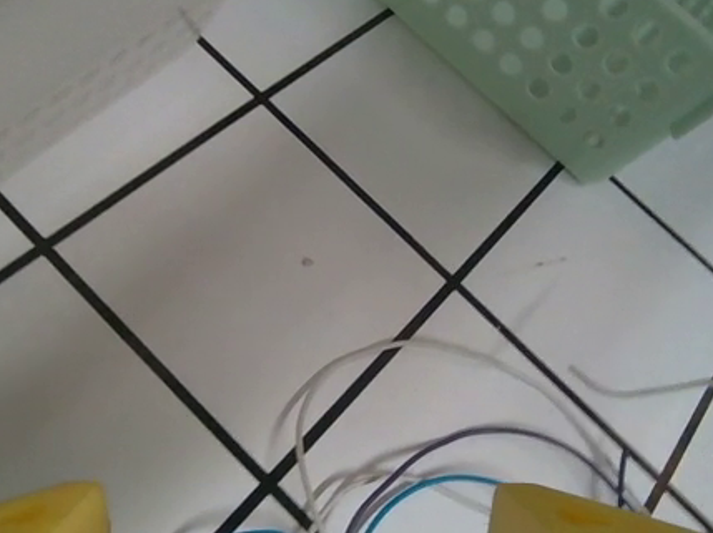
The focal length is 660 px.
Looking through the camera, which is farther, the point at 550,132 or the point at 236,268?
the point at 550,132

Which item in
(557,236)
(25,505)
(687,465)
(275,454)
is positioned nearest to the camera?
(25,505)

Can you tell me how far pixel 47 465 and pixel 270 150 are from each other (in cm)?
13.0

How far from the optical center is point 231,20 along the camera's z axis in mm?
260

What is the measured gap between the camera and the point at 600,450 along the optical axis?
235 mm

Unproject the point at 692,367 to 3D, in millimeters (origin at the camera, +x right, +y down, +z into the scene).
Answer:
(129, 39, 267)

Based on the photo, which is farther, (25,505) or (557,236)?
(557,236)

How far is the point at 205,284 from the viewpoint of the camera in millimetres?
209

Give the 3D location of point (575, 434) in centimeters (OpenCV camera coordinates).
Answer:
(7.5, 5.8, 23.5)

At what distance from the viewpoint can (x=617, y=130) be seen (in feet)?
0.848

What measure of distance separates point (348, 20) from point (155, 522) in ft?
0.695

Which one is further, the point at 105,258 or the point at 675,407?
the point at 675,407

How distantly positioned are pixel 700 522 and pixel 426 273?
127 millimetres

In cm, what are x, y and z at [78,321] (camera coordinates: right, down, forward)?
(-8.3, 1.6, 19.0)

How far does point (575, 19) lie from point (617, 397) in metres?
0.136

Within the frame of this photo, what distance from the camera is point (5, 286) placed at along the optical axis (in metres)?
0.186

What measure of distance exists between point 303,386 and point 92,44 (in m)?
0.127

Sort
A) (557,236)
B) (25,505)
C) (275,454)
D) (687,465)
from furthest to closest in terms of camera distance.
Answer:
1. (557,236)
2. (687,465)
3. (275,454)
4. (25,505)

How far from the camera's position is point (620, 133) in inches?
10.18

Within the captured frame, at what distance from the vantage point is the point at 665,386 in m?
0.258

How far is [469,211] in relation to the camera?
26.1 centimetres

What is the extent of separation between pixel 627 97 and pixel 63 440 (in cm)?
22.1

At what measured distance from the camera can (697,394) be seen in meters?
0.262
